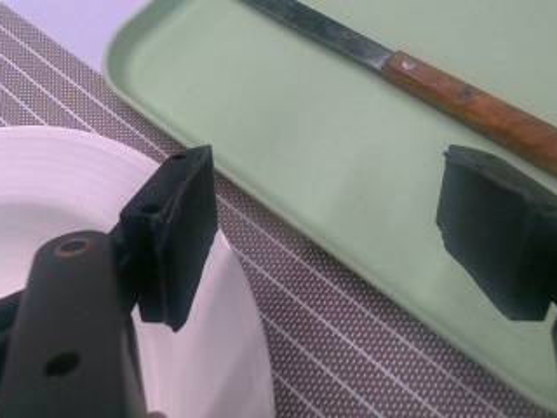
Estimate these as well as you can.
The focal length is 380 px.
* **pixel (49, 61) depth (from camera):** 8.6 inches.
* **white plate (x, y):** (13, 199)
* **pixel (369, 18) behind pixel (552, 121) (depth):** 1.4 inches.
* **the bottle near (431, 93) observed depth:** Not in frame.
